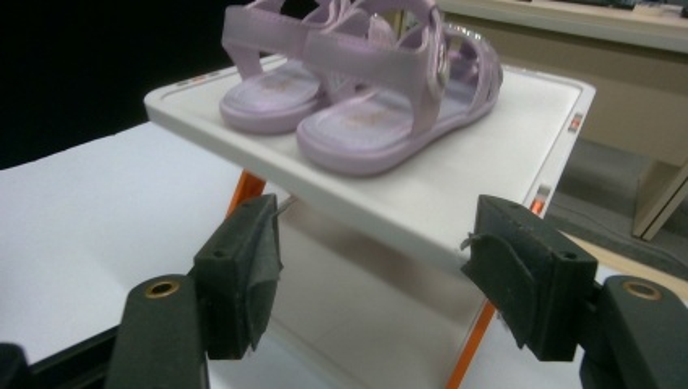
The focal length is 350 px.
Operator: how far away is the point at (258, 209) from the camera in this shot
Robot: 0.090 m
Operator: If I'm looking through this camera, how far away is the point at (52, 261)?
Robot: 0.335 m
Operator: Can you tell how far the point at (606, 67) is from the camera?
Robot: 1.213 m
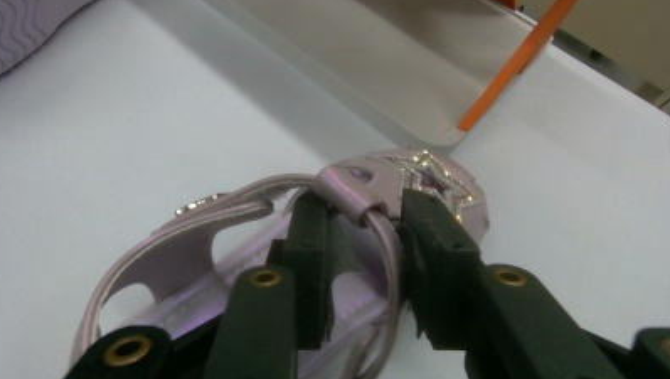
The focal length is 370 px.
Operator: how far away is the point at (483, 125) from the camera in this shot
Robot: 0.258 m
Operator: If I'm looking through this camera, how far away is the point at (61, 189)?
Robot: 0.152 m
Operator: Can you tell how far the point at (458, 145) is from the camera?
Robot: 0.236 m
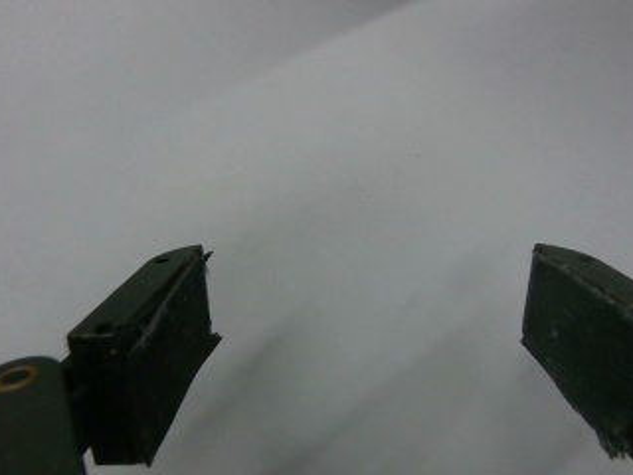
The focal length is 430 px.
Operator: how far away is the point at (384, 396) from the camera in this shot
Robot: 0.114 m
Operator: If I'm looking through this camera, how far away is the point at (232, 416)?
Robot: 0.114 m
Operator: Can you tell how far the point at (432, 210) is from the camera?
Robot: 0.145 m
